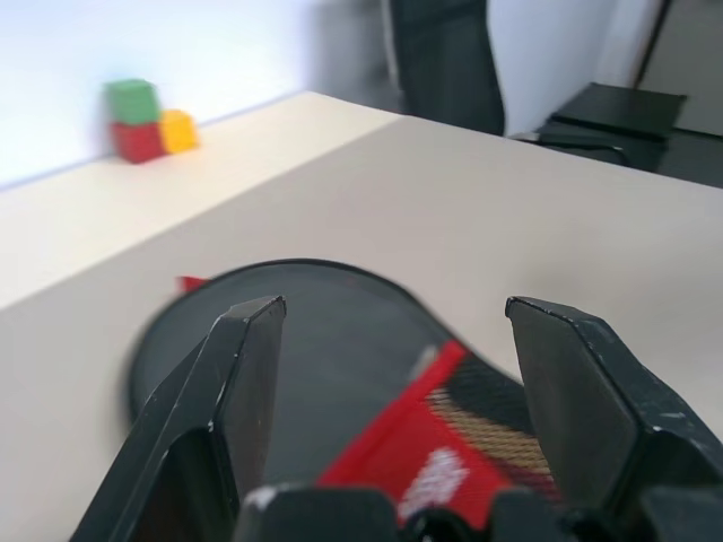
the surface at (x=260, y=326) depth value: 8.3 cm
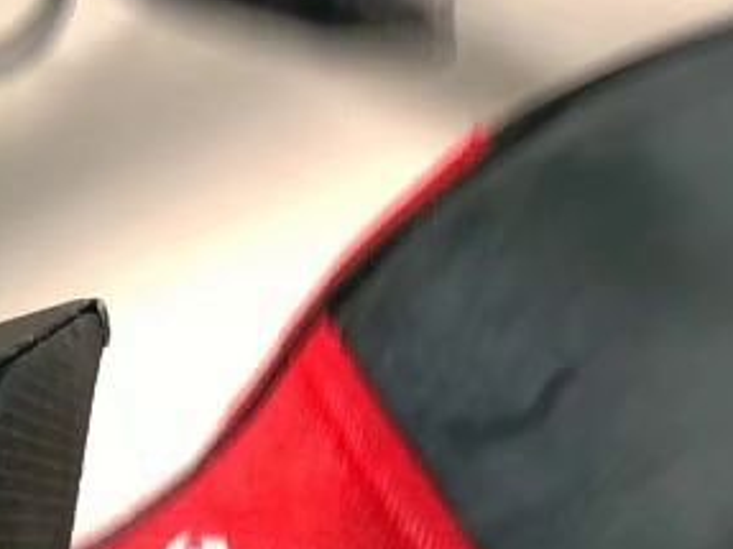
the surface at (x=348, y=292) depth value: 21.4 cm
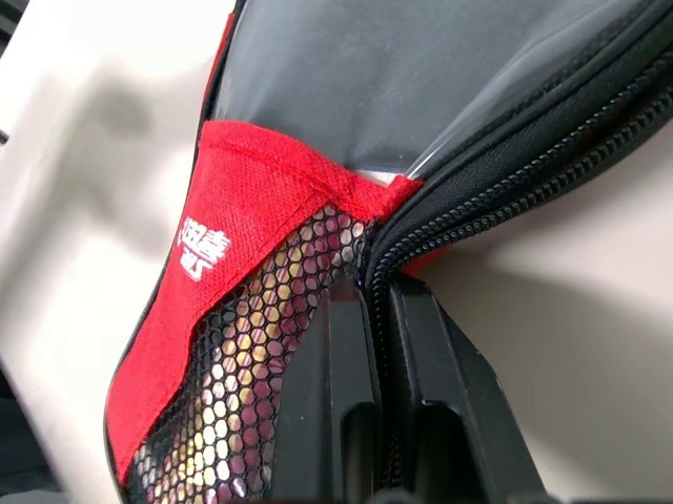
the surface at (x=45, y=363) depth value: 22.8 cm
